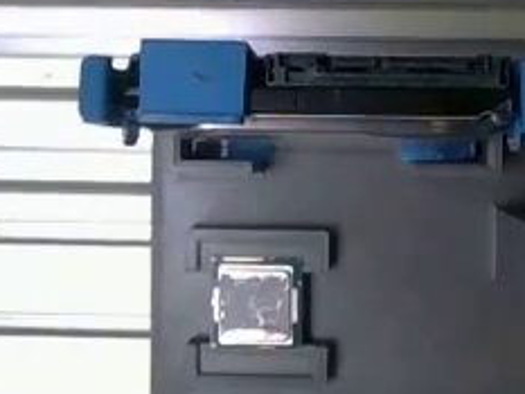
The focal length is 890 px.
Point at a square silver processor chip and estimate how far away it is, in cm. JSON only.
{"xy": [253, 293], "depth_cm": 35.8}
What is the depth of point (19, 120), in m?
0.38
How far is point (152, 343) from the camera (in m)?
0.37
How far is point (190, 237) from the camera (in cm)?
36.0
